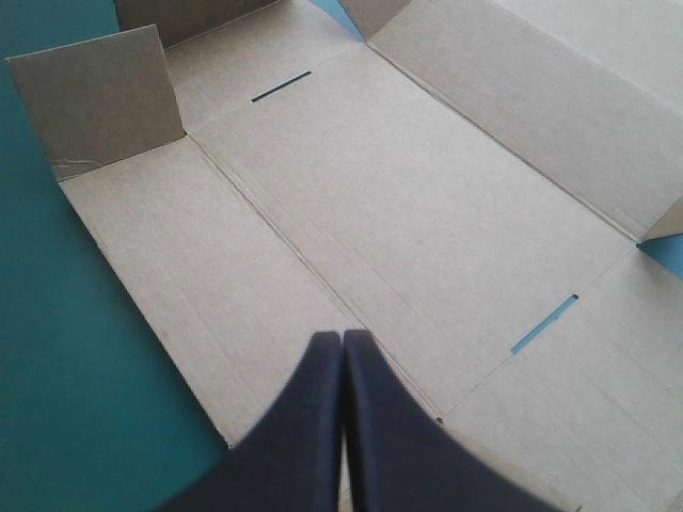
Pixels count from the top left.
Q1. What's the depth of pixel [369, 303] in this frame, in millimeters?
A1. 325 mm

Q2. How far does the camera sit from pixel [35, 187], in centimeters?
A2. 37.8 cm

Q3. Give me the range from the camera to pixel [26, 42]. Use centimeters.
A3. 47.4 cm

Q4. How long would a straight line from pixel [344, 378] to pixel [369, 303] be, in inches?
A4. 9.0 in

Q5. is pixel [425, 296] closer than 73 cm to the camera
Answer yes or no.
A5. yes

